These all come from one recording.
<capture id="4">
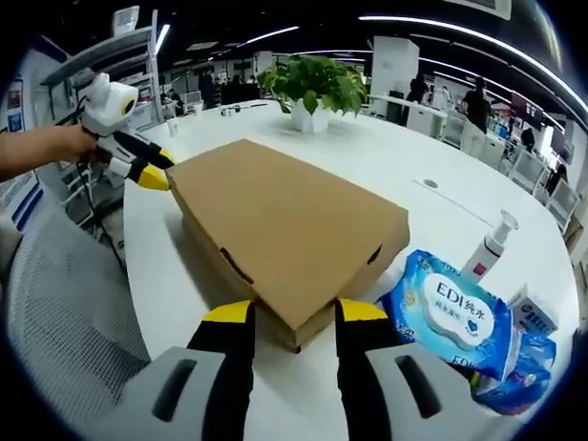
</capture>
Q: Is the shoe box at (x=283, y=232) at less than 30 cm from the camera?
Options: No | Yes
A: Yes
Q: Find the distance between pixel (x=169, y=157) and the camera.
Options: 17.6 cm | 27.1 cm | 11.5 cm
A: 27.1 cm
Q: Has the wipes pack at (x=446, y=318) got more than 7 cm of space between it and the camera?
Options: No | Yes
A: Yes
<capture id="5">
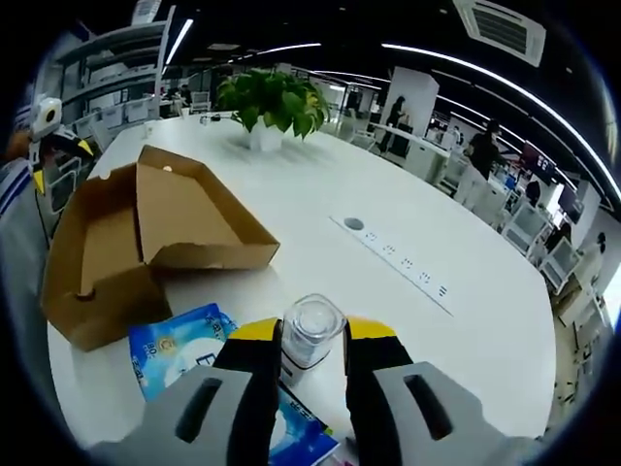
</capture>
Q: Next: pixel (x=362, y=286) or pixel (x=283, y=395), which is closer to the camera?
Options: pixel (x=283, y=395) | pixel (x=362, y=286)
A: pixel (x=283, y=395)
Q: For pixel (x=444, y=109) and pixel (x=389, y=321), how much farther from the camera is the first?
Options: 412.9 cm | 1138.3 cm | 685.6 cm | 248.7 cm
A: 412.9 cm
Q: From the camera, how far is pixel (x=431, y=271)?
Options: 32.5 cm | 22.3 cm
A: 32.5 cm
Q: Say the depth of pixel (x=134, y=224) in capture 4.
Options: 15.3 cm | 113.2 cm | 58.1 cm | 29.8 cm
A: 29.8 cm
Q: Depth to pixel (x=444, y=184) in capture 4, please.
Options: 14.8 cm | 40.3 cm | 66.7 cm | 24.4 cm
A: 40.3 cm
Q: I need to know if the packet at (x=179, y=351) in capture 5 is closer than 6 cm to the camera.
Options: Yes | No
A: No
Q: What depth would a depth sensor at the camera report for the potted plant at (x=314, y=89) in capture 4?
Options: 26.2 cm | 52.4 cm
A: 52.4 cm
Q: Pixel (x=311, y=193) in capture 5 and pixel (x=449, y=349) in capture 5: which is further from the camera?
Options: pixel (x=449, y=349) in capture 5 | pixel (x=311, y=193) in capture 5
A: pixel (x=311, y=193) in capture 5
